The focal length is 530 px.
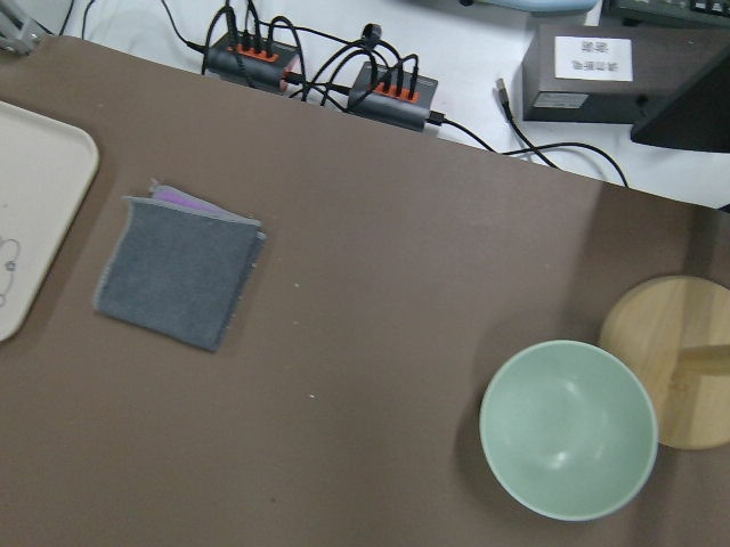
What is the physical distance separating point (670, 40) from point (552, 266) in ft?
0.979

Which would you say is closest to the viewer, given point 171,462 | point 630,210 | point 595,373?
point 595,373

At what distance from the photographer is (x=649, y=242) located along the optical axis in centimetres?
48.7

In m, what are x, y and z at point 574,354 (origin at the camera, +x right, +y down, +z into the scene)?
(0.168, 0.067, 0.425)

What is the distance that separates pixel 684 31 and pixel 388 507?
1.888 feet

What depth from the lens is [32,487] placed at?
1.511ft

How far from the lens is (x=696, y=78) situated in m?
0.376

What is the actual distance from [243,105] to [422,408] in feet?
1.112

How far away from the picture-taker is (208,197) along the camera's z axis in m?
0.507

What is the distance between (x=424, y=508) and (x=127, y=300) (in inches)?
12.66

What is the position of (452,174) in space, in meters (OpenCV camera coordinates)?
(0.082, -0.093, 0.505)

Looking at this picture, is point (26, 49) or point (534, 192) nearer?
point (534, 192)

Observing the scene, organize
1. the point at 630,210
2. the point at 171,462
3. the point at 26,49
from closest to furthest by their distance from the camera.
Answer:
the point at 171,462 < the point at 630,210 < the point at 26,49

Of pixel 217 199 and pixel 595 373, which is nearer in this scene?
pixel 595 373

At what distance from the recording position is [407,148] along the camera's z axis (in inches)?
20.12

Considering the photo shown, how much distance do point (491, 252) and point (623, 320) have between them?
12.9 cm

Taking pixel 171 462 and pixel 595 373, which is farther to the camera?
pixel 171 462

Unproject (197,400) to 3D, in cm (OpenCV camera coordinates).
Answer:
(-15.1, 11.5, 47.1)

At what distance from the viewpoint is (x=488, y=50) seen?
2.098 feet

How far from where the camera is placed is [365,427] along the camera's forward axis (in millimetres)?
463

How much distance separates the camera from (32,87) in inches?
21.02

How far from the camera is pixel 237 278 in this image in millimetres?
481

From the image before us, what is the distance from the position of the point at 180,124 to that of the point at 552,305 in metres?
0.397
